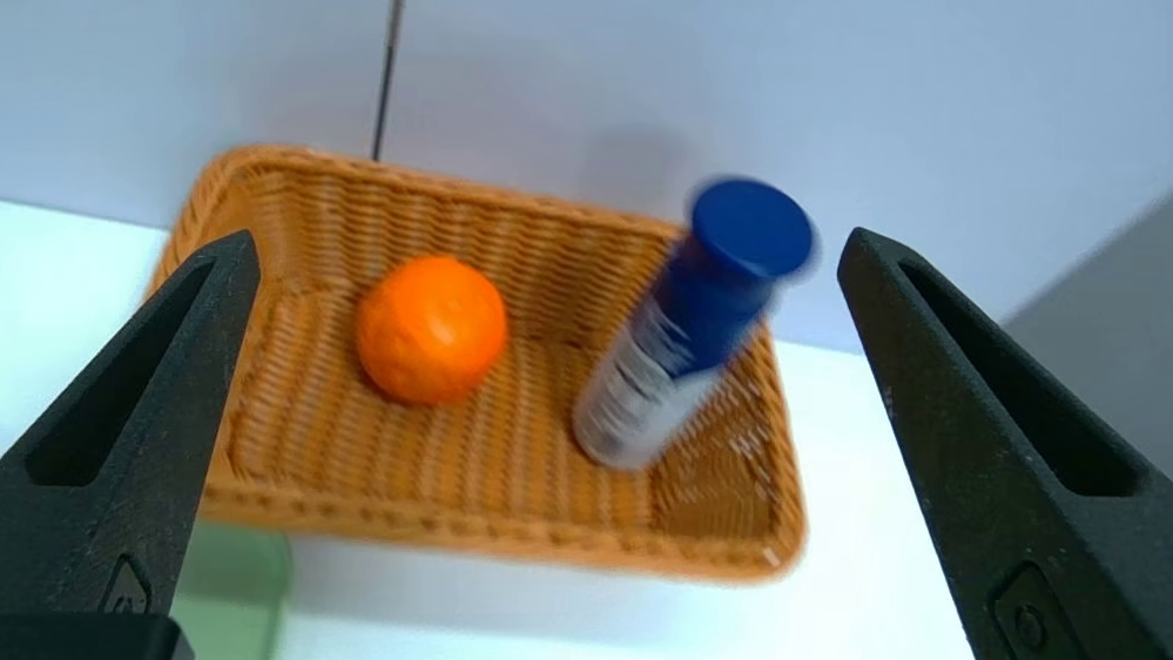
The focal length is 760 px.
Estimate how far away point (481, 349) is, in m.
0.368
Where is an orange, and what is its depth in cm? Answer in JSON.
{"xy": [432, 330], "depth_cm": 35.8}
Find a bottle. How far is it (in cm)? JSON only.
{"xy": [687, 341], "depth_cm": 30.8}
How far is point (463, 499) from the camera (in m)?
0.381
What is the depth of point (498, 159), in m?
0.404
